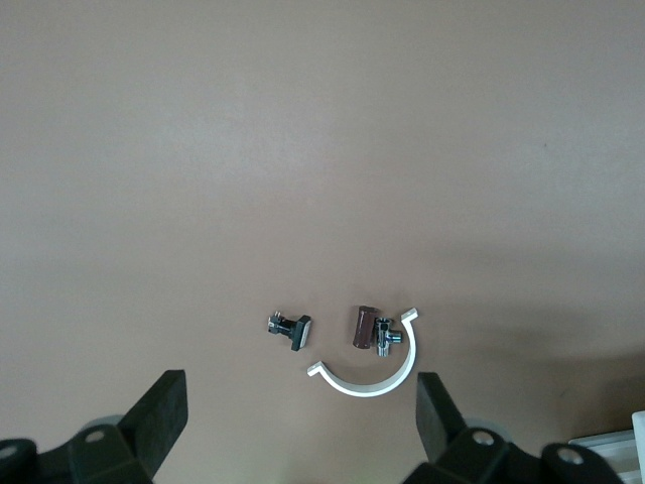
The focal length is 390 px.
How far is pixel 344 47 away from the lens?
566 millimetres

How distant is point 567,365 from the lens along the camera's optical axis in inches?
23.77

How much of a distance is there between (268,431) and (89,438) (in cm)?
62.6

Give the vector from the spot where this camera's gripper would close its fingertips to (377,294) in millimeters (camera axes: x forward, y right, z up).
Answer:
(452, 92, -14)

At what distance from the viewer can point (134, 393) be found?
683mm

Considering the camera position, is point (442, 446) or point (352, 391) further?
point (352, 391)

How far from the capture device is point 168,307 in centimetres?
65.4

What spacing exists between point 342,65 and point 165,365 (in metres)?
0.567

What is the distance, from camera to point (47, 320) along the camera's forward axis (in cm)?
67.8

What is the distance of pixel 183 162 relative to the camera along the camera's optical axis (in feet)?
2.016

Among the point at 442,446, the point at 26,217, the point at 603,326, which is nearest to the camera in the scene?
the point at 442,446

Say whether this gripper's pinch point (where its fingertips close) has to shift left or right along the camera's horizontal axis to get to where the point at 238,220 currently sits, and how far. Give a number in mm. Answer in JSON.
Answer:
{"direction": "left", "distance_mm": 128}

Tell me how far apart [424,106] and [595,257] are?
1.111 feet

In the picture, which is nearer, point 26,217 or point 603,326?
point 603,326

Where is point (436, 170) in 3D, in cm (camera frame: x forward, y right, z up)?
(58.0, 16.5, 11.2)

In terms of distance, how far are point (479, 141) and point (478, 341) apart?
0.306m

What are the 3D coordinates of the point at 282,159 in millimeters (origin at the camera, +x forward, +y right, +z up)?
(599, -66, 133)

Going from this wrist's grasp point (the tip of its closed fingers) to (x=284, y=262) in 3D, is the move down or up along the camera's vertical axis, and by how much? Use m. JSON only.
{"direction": "up", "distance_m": 0.036}

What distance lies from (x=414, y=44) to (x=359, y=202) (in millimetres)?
237

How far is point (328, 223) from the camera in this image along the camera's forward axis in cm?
60.7

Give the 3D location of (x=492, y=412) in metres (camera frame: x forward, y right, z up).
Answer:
(0.627, 0.269, -0.269)

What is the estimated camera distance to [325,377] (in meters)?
0.624

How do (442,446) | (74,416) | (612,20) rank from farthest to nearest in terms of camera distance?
(74,416), (612,20), (442,446)

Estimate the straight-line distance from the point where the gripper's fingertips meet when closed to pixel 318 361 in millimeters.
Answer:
494

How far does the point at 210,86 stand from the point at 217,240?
237 millimetres

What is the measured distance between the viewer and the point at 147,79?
60.0 centimetres

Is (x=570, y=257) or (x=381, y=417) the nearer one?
(x=570, y=257)
